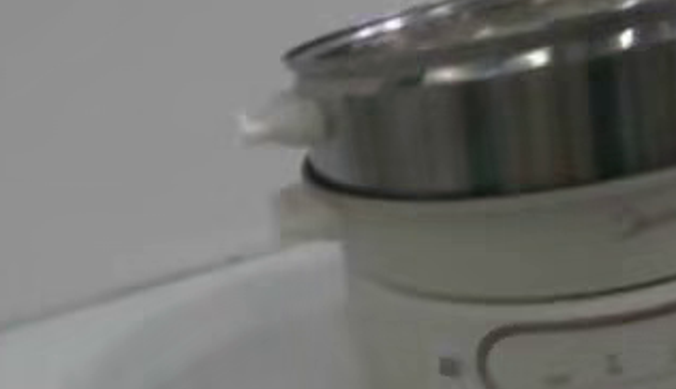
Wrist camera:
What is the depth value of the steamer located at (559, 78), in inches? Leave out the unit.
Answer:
12.2
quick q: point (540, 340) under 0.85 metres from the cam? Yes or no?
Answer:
Yes
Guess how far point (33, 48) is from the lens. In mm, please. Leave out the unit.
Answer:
655
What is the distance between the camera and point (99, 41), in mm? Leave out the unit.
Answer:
668
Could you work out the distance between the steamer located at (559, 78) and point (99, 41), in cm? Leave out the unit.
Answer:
49.3
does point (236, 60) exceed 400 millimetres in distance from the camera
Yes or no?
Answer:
Yes
